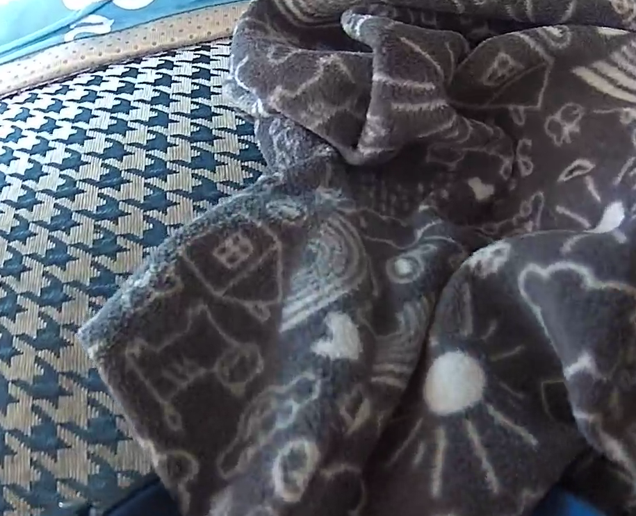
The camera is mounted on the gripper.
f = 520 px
How far from the camera would you say the point at [374, 181] is (inches)? Round it.
Answer: 7 inches
Calculate the distance from the point at [75, 246] to the point at [356, 205]. Answer in inches. Round it.
Answer: 5 inches
Can you tell how far the point at [428, 204] is from the camera (inches)? Round it.
Answer: 6 inches
camera to the point at [108, 101] distance pls
Answer in inches. Round it.
Answer: 11 inches
Tell me by how much the point at [204, 26] is farther from the camera than the point at [356, 205]. Answer in inches. Round it.
Answer: 7 inches
How far apart are the point at [428, 204] and the point at [204, 26] in real space, point to point (inches)? Round it.
Answer: 10 inches
